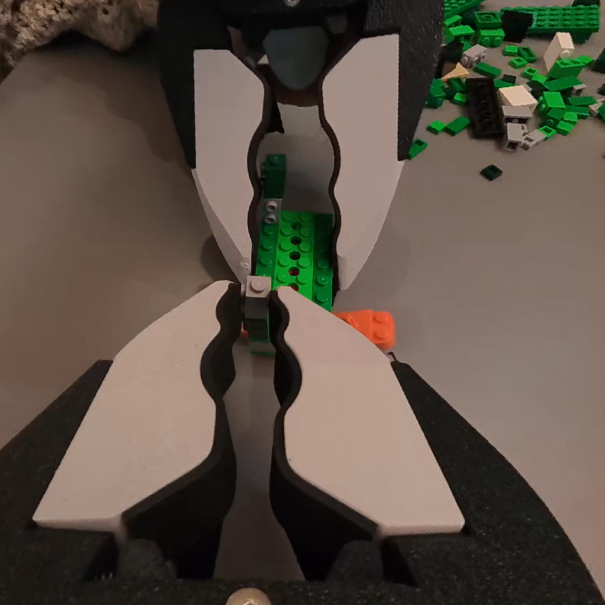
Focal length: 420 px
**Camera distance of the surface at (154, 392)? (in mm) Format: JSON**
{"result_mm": 82}

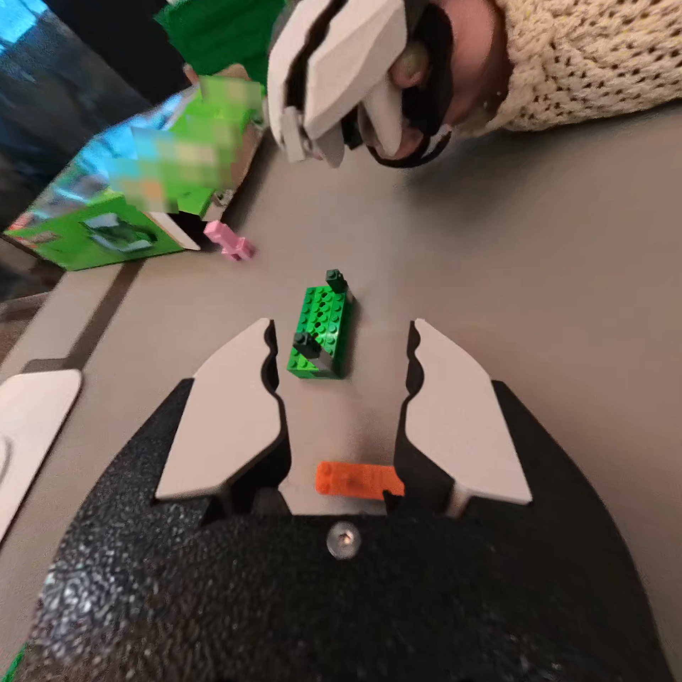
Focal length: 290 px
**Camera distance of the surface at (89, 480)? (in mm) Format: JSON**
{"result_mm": 226}

